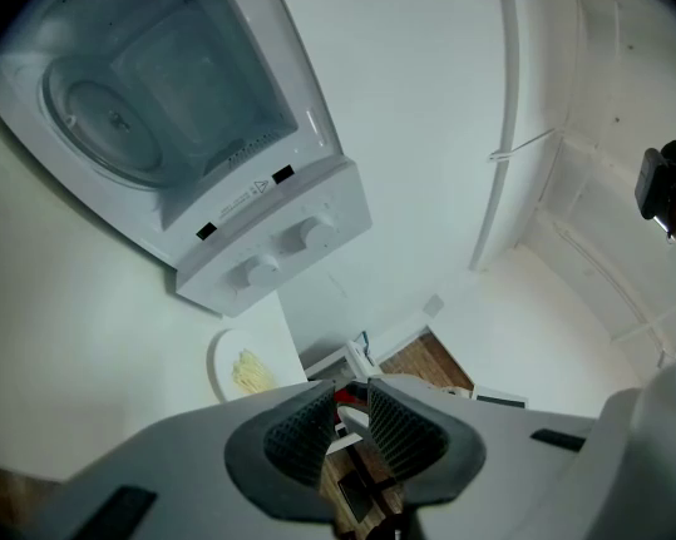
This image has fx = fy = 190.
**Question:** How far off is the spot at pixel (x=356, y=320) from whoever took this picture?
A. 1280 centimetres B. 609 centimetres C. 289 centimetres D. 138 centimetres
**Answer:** D

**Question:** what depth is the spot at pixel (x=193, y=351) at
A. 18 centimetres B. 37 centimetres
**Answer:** A

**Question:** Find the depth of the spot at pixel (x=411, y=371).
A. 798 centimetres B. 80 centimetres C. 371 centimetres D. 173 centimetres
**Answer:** D

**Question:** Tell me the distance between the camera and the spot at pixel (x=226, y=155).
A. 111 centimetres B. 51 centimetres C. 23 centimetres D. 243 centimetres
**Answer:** C

